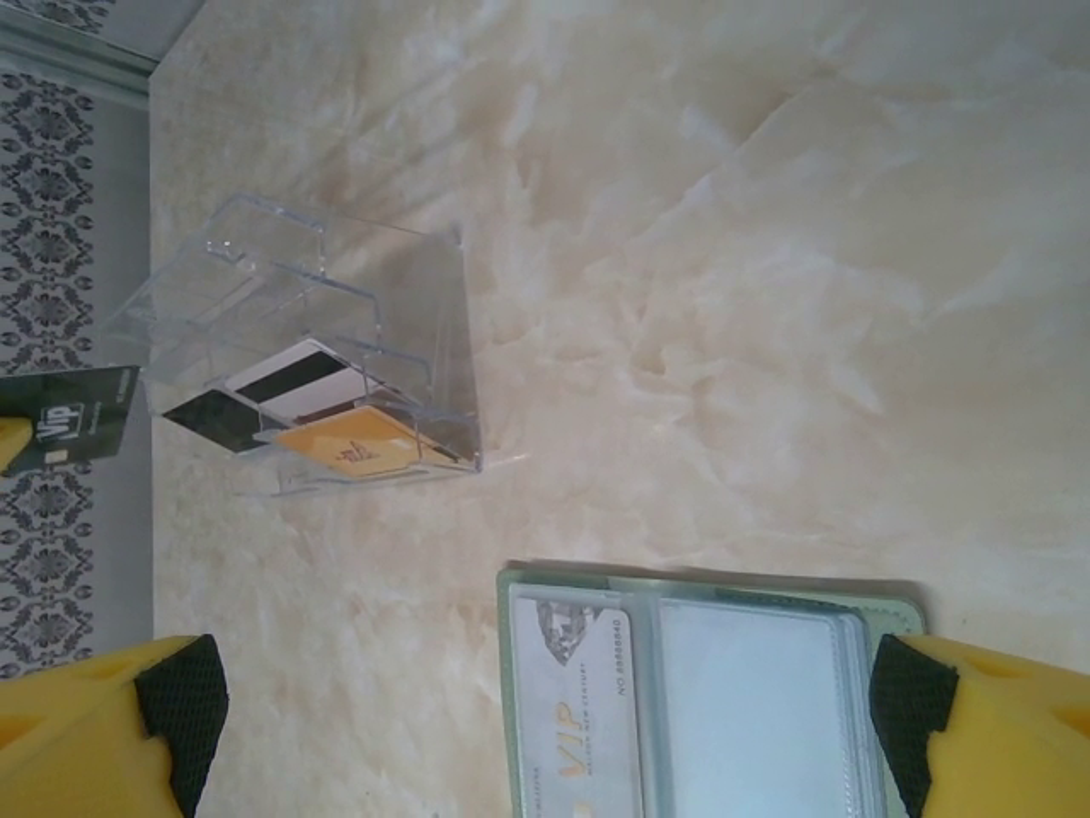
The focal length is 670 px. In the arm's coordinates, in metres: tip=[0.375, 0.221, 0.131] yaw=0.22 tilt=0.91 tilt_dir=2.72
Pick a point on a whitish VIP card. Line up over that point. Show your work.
Whitish VIP card: pixel (573, 646)
Where the gripper would land: (869, 561)
Offset right in the picture ≈ -0.099 m
Offset up in the picture ≈ -0.040 m
Picture right, in the arm's axes = (cos(yaw), sin(yaw)) = (cos(0.22), sin(0.22)) = (0.976, 0.218)
Picture up, in the arm's axes = (-sin(yaw), cos(yaw)) = (-0.218, 0.976)
Move = offset right * picture right + offset up * picture up = -0.099 * (0.976, 0.218) + (-0.040) * (-0.218, 0.976) = (-0.088, -0.061) m
Target = tip + move = (0.375, 0.221) + (-0.088, -0.061) = (0.287, 0.160) m
Length of the move = sqrt((-0.088)^2 + (-0.061)^2) = 0.107 m
Lined up to begin with (within 0.02 m)? 0.107 >= 0.02, so no
